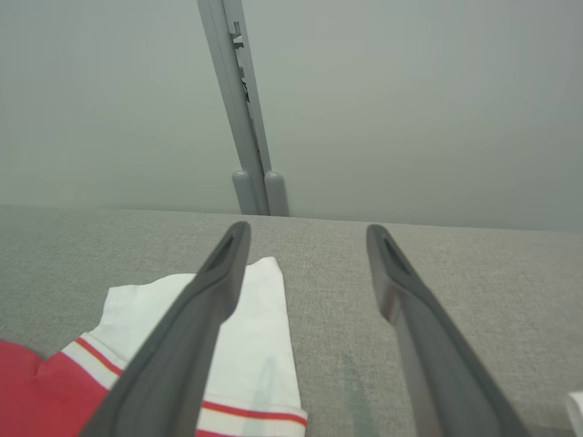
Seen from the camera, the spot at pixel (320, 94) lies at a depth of 47.0 cm.
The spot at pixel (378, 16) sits 37.9 cm from the camera.
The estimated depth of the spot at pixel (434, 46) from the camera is 38.4 cm.
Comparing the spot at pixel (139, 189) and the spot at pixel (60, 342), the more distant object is the spot at pixel (139, 189).
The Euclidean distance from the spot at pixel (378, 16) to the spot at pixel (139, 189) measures 62.0 cm.
